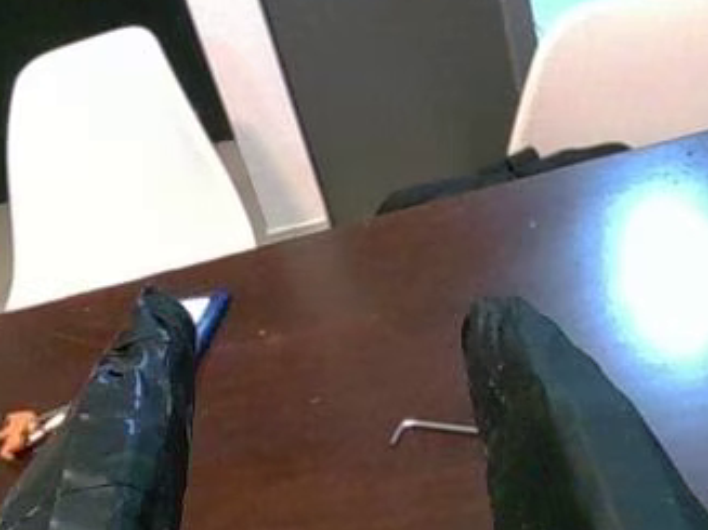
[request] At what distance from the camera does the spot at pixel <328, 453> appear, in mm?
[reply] approximately 424 mm
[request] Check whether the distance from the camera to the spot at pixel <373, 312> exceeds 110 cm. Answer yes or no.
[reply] no
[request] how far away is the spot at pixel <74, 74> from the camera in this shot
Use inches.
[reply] approximately 44.7 in
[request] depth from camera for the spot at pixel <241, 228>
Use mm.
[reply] approximately 1111 mm
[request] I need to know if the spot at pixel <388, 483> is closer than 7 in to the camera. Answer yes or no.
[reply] no
